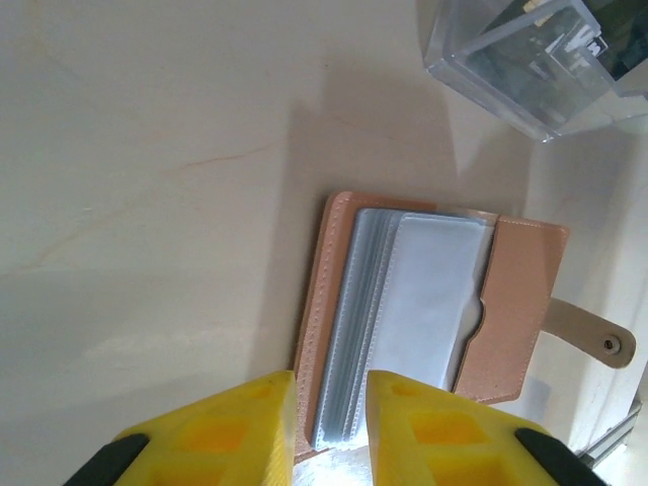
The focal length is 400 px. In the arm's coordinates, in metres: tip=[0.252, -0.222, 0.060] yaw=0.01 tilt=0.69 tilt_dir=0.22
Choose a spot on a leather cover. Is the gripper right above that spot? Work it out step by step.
Leather cover: at (528, 247)
Spot straight below the gripper: (243, 320)
Offset right in the image ≈ 0.149 m
Offset up in the image ≈ -0.005 m, after correcting for the viewing angle (in raw pixels, the point is above the landing spot)
Image right, in the arm's axes = (cos(yaw), sin(yaw)) = (cos(0.01), sin(0.01)) = (1.000, 0.010)
Image up, in the arm's axes = (-sin(yaw), cos(yaw)) = (-0.010, 1.000)
Move = offset right × image right + offset up × image up = 0.149 × (1.000, 0.010) + (-0.005) × (-0.010, 1.000) = (0.149, -0.004) m
Target = tip + move = (0.252, -0.222) + (0.149, -0.004) = (0.401, -0.226) m
Length of the move = √(0.149² + (-0.004)²) = 0.149 m
Lined up (within 0.02 m)? 0.149 ≥ 0.02, so no
